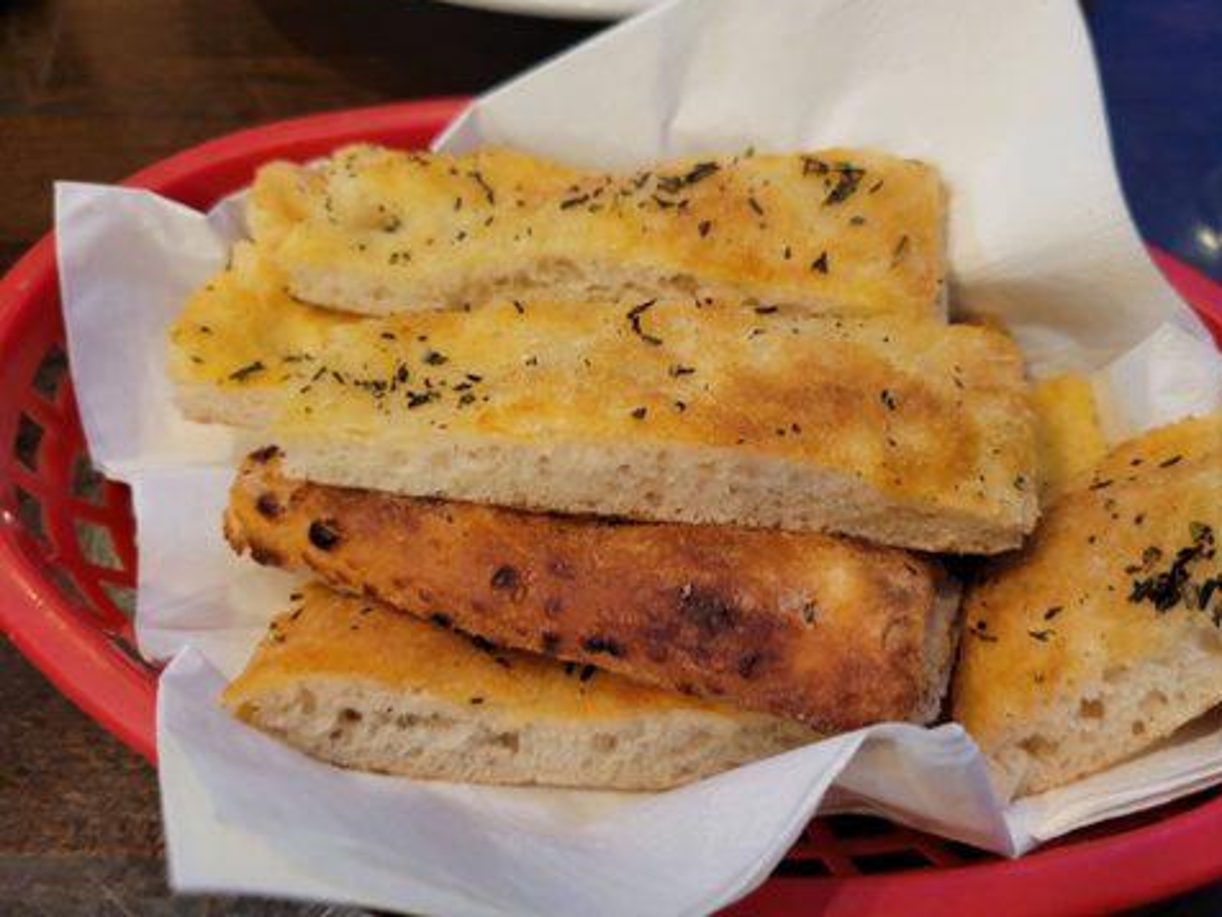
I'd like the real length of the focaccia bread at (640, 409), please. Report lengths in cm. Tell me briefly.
It measures roughly 14.9 centimetres.
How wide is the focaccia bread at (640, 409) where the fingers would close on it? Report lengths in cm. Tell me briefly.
Just about 3.7 centimetres.
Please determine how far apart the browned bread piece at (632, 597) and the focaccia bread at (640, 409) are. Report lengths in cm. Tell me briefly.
It's about 3.2 centimetres.
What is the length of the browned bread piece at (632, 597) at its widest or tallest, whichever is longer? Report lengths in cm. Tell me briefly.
12.4 centimetres, roughly.
